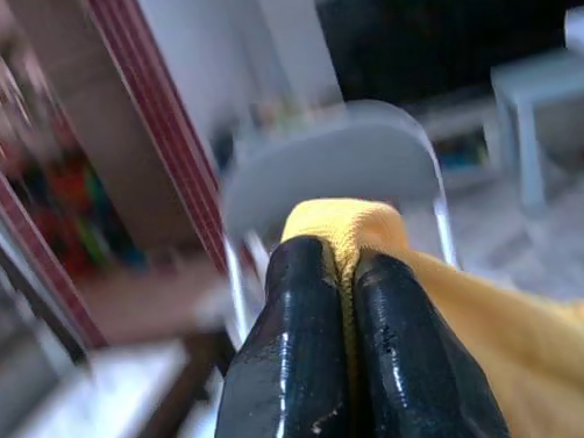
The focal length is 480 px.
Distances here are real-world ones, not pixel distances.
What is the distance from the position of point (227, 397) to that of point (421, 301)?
0.102ft

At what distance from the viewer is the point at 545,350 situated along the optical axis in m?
0.118

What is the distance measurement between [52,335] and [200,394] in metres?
0.452

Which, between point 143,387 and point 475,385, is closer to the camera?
point 475,385

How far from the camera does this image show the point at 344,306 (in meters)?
0.082

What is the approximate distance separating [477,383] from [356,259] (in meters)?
0.034

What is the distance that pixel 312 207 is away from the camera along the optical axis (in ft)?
0.342

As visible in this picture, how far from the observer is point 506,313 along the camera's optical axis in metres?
0.113

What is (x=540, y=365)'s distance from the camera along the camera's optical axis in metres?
0.116

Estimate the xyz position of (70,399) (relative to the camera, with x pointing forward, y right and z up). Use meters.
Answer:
(0.970, -0.451, -0.368)

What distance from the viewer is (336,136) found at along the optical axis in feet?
2.845

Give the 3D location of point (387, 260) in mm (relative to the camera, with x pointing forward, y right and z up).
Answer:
(79, 16, -7)

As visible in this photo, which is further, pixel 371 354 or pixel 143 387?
pixel 143 387

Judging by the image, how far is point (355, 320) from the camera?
7.8cm

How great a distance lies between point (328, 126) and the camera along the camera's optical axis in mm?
872

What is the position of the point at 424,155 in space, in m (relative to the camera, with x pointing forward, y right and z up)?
(0.801, 0.225, 0.108)

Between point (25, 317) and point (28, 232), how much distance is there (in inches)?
10.17

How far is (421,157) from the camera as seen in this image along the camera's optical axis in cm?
80.3

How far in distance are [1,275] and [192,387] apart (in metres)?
0.541

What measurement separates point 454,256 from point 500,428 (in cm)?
75.2
